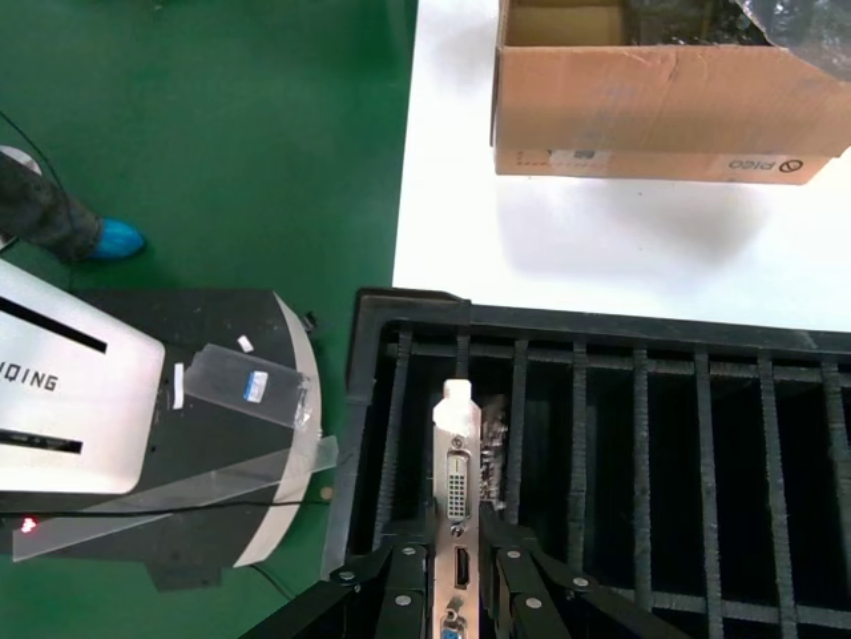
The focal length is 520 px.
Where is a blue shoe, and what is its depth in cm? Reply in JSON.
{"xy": [120, 242], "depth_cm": 131.0}
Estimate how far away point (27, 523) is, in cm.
89.5
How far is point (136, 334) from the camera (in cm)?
90.5
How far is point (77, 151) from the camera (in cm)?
149.0
